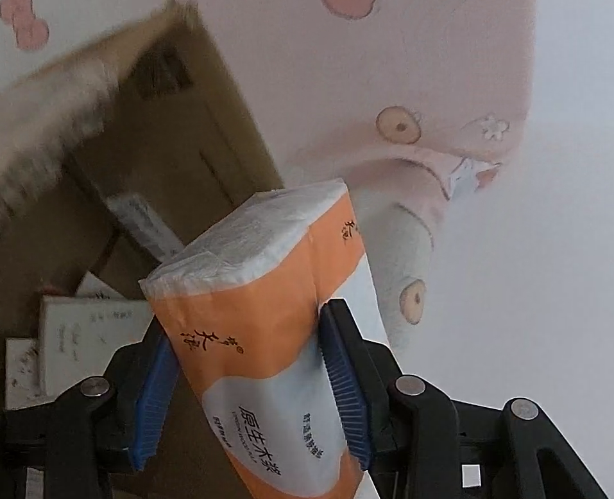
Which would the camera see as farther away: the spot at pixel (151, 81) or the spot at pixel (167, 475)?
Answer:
My answer is the spot at pixel (167, 475).
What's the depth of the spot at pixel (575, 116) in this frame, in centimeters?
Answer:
Looks like 59.9cm.
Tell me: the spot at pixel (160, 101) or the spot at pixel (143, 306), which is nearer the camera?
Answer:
It looks like the spot at pixel (160, 101) is nearer.
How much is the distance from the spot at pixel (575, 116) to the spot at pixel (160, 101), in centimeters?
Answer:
approx 74.9cm
